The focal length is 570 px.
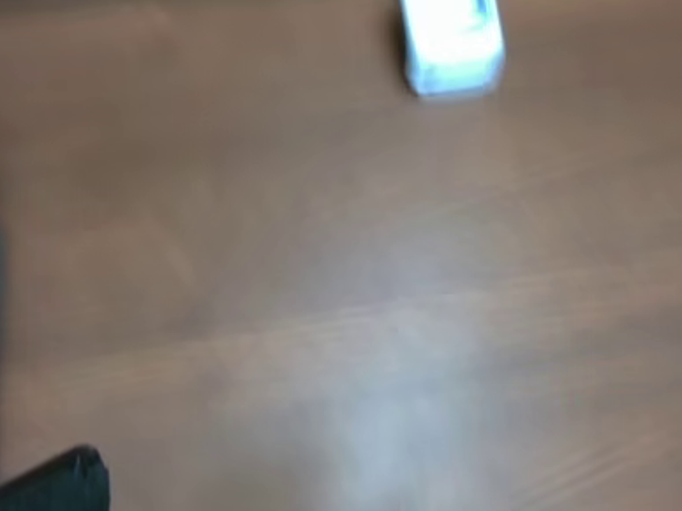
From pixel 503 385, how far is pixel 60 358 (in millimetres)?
376

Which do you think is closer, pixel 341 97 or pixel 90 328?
pixel 90 328

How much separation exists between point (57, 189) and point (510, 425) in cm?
46.2

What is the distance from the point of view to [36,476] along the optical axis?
0.275 feet

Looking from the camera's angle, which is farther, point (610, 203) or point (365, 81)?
point (365, 81)

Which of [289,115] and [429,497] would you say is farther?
[289,115]

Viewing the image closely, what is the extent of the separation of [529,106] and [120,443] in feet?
1.66

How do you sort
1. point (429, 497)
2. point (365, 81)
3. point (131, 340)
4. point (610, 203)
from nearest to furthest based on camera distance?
point (429, 497)
point (131, 340)
point (610, 203)
point (365, 81)

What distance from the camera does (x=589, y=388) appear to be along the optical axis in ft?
1.61

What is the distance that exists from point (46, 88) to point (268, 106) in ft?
0.71

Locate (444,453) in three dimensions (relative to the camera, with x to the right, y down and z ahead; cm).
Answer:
(8.8, 16.7, 47.1)

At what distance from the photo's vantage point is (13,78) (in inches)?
23.58

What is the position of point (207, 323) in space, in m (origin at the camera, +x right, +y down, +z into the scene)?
(-0.114, 0.059, 0.510)

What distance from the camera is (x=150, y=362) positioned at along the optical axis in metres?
0.50

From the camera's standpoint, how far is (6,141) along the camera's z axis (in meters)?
0.57

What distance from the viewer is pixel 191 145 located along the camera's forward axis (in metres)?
0.57

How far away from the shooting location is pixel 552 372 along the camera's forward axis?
497 mm

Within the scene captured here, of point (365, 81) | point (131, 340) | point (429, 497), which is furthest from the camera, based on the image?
point (365, 81)

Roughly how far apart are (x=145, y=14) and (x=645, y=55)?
556 mm

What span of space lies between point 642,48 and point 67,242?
0.64 metres

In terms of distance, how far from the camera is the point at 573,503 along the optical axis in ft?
1.50

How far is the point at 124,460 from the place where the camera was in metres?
0.47

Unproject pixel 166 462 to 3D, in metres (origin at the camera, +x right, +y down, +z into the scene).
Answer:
(-0.138, 0.166, 0.467)
